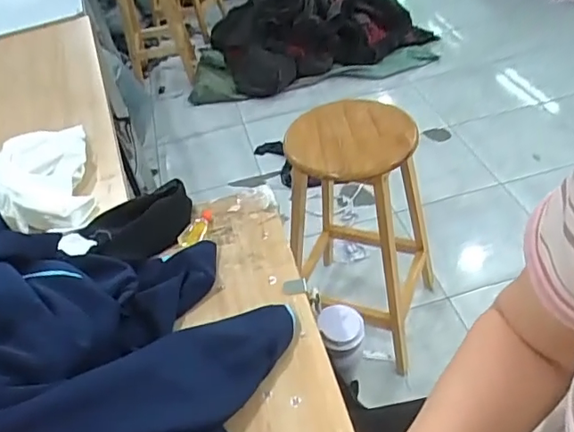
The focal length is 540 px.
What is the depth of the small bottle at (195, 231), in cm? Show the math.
Edges: (211, 211), (180, 246)
True size ≈ 6.8 cm
Size in pixels = sqrt((211 - 180)^2 + (246 - 211)^2) = 47 px
Distance = focal length * true size / size in pixels = 540 * 6.8 / 47 = 78.1 cm
